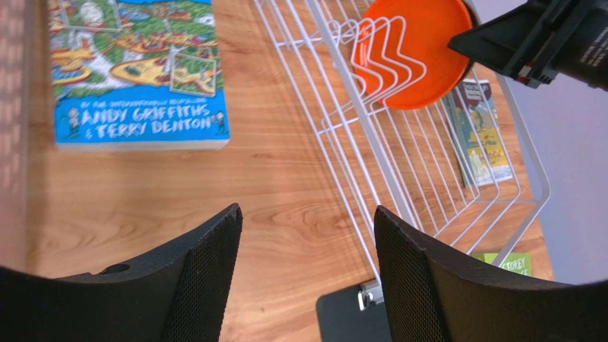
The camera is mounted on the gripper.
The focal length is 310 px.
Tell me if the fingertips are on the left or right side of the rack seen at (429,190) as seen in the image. Left.
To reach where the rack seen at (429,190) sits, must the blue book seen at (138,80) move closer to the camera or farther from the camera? Farther.
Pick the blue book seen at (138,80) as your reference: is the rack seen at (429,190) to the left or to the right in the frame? Right.
